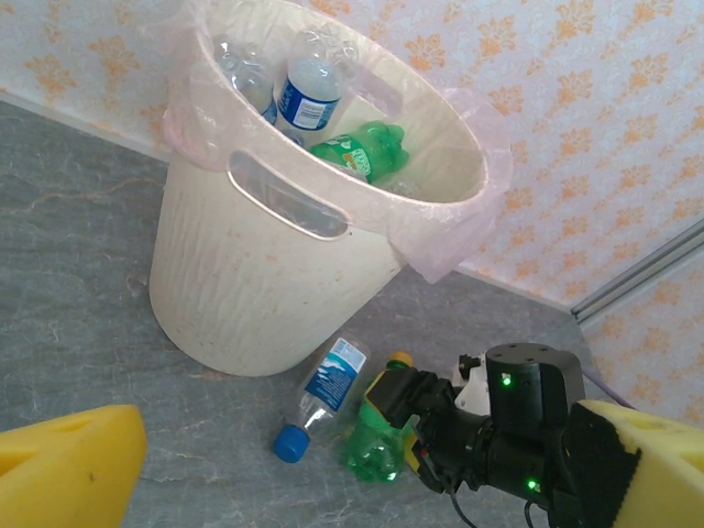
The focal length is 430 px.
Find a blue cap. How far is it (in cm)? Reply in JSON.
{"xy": [292, 442], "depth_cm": 41.0}
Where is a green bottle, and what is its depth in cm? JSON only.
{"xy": [370, 151], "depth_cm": 41.9}
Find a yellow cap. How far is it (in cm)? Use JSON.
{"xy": [399, 356], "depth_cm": 54.4}
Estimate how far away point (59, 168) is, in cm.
52.8
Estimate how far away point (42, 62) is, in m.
0.558
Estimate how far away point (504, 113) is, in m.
0.631
